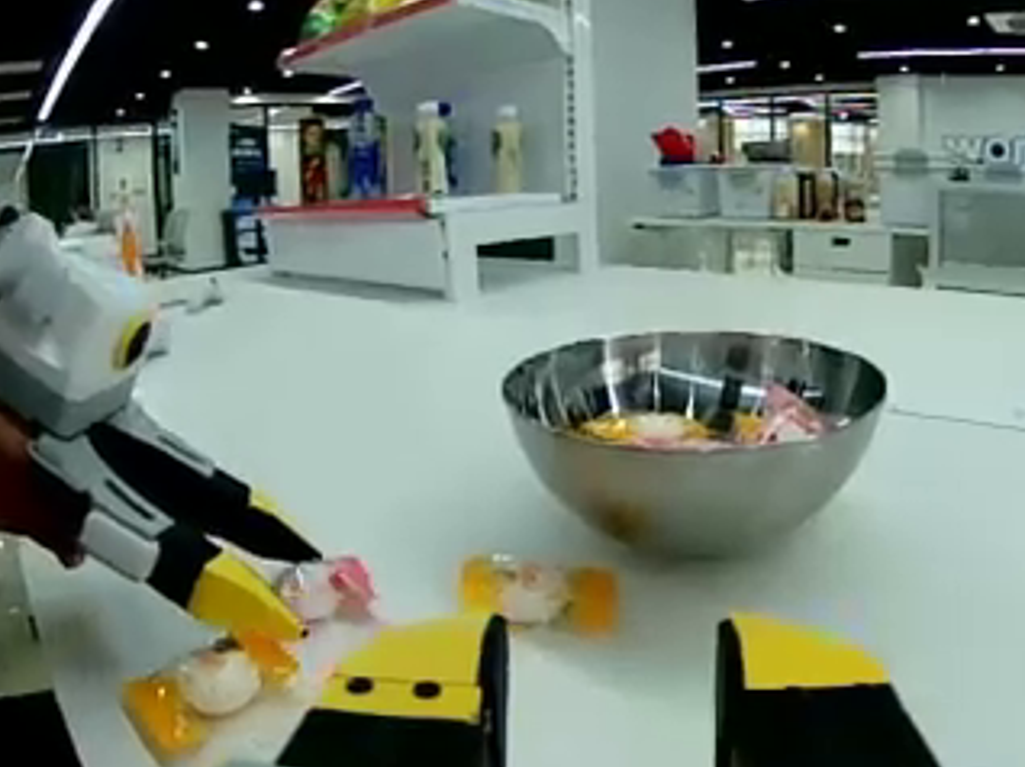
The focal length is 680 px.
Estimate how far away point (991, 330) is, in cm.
77.2
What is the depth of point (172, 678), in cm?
19.6
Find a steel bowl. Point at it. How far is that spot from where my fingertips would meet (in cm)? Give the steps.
Where the fingertips would meet: at (666, 572), depth: about 12.8 cm
Steel bowl: at (726, 501), depth: about 26.8 cm
Ahead = object depth - fingertip depth = 26.8 - 12.8 = 14.0 cm
Right of the fingertips: about 3.7 cm
Down from the fingertips: about 2.9 cm
Straight-line distance = sqrt(ahead^2 + right^2 + down^2) = sqrt(14.0^2 + 3.7^2 + 2.9^2) = 14.8 cm
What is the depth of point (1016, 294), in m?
2.057
